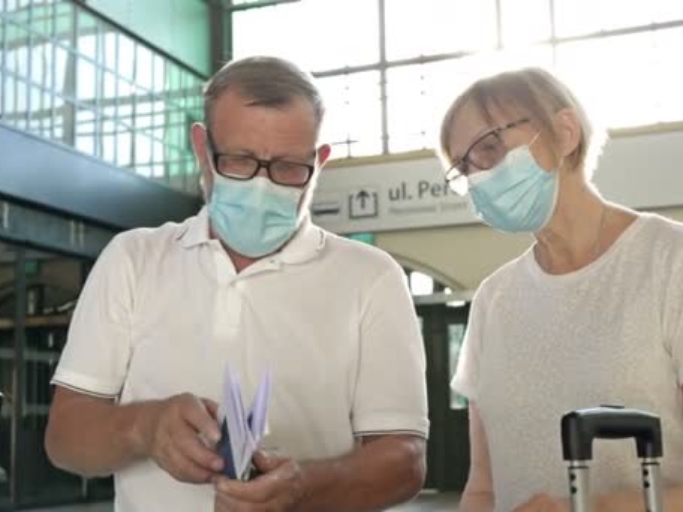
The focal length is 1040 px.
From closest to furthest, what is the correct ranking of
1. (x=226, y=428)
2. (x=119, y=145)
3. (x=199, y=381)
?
(x=226, y=428)
(x=199, y=381)
(x=119, y=145)

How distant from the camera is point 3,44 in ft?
30.9

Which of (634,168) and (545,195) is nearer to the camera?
(545,195)

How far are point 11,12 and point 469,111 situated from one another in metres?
8.57

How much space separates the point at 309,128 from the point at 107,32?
1025 cm

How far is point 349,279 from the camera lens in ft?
6.02

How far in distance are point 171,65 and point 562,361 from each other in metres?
11.6

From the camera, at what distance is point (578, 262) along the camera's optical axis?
6.36 feet

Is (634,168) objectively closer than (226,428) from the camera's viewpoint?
No

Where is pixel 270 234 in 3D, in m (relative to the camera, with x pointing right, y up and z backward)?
(-0.12, 0.04, -1.81)

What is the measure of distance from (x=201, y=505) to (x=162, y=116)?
11.0 metres

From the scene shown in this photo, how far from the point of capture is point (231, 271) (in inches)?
71.4

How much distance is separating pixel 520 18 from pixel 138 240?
1185 cm

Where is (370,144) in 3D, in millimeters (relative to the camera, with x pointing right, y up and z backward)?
(372, 1424, -13351)

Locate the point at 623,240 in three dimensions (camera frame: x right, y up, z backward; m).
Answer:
(0.50, 0.03, -1.87)

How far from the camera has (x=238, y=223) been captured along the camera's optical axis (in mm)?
1784

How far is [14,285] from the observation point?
983 cm

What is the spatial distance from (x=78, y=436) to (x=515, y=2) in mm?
12295

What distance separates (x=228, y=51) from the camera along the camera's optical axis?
13.9 metres

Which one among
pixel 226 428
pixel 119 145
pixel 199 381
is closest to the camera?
pixel 226 428

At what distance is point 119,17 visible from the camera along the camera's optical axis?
11.7 metres

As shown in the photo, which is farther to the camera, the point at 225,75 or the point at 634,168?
the point at 634,168

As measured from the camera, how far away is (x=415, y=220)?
12.9m
